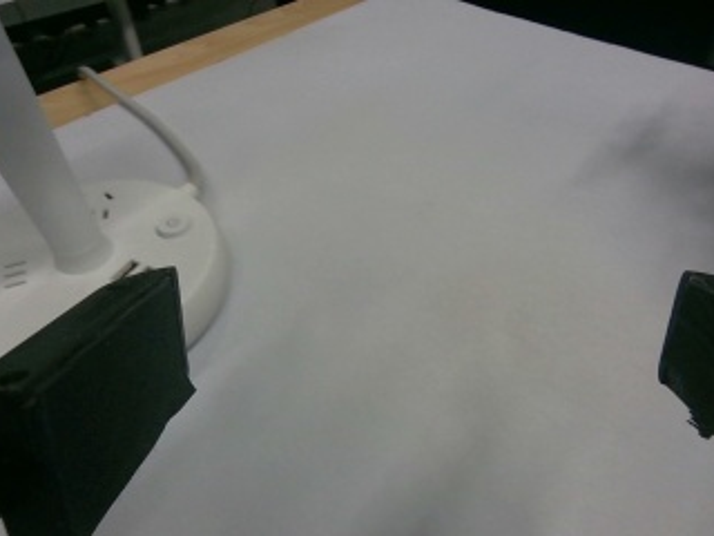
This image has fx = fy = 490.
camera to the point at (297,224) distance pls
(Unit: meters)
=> From where the picture was taken, the point at (297,224) is about 0.282 meters away.
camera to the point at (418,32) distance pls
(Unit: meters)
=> From where the picture was taken, the point at (418,32) is about 0.479 meters away.
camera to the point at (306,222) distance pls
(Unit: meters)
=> From where the picture was taken, the point at (306,222) is about 0.284 meters away.
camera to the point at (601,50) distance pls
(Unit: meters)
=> From where the picture was taken, the point at (601,50) is about 0.458 meters away.
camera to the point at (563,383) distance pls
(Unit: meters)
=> From where the picture was taken, the point at (563,383) is about 0.212 meters away.
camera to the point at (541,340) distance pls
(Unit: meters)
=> From where the picture was taken, the point at (541,340) is about 0.228 meters away.
